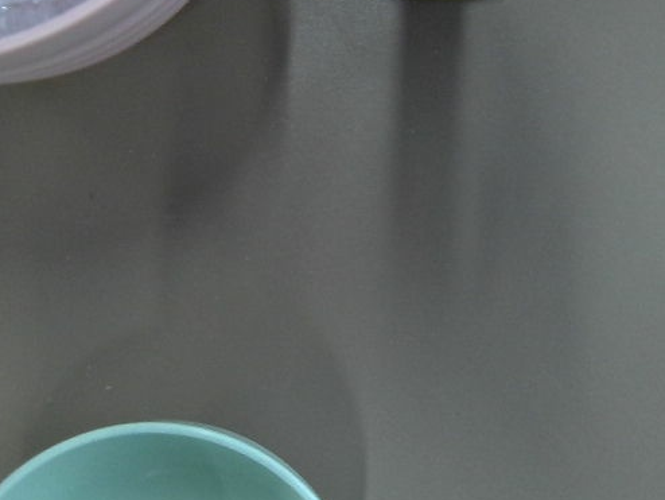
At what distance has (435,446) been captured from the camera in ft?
0.812

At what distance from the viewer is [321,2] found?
253 millimetres

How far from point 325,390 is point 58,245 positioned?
0.121 m

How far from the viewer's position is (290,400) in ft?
0.810

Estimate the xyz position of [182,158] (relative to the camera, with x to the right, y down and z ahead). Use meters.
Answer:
(-0.060, -0.037, 0.249)

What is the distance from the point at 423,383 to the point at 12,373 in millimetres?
164

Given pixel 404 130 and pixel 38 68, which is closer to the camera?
pixel 38 68

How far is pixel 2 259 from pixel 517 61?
0.222 metres

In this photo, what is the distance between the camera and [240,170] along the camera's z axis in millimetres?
250

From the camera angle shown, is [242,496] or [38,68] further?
[242,496]

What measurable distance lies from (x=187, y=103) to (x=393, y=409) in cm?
14.8

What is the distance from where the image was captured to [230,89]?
251mm

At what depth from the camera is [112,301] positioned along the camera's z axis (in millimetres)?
247

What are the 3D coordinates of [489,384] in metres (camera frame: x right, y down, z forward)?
(0.062, 0.054, 0.249)

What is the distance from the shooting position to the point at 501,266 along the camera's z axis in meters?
0.251

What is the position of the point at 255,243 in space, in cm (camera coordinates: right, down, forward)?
(-3.1, -0.3, 24.9)

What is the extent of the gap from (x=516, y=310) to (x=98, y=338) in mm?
167

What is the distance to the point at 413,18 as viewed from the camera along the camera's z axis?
25.4 cm

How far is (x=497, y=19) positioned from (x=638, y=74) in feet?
0.200

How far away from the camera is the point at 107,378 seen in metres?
0.245

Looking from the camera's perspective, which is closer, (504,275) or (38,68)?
(38,68)
